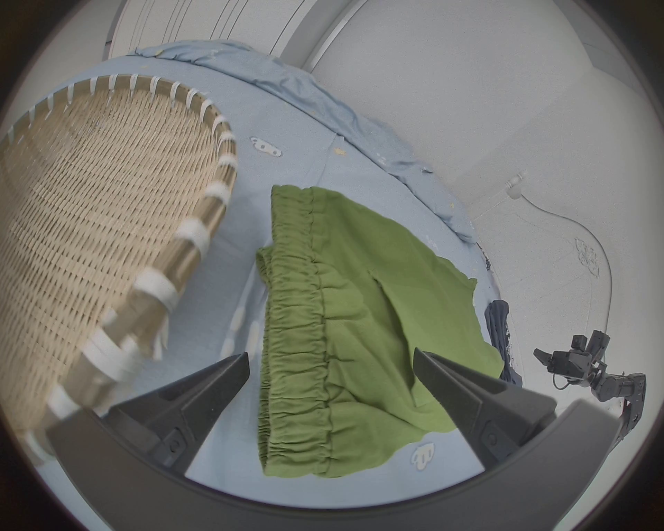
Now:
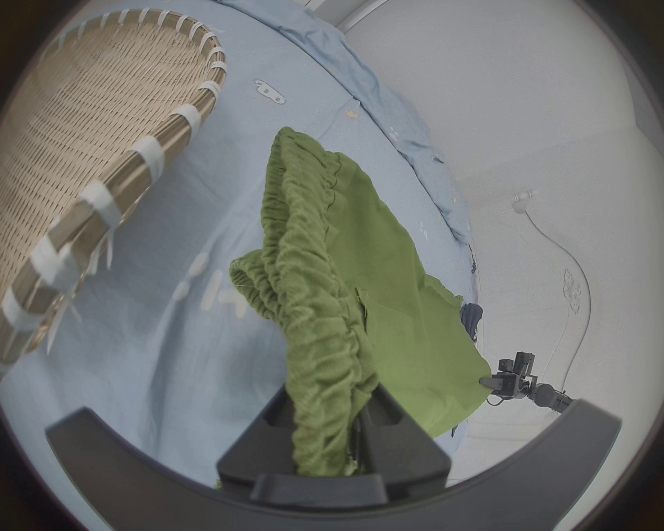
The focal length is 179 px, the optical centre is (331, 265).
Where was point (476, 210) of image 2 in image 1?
[474, 207]
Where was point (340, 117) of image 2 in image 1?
[331, 156]
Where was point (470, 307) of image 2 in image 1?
[495, 304]
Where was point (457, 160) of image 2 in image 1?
[443, 165]
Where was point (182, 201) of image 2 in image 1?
[212, 262]
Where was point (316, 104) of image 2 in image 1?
[308, 149]
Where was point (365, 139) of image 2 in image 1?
[358, 171]
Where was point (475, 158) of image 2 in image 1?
[459, 159]
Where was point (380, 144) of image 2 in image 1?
[372, 172]
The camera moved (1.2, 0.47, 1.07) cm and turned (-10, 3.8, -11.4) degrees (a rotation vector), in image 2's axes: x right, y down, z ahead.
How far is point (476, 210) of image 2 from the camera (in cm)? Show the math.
Match in image 1: (474, 207)
Lens distortion: too large to triangulate
Estimated depth ≈ 105.0 cm
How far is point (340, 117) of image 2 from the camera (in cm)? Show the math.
Match in image 1: (331, 156)
Lens distortion: too large to triangulate
Estimated depth ≈ 26.5 cm
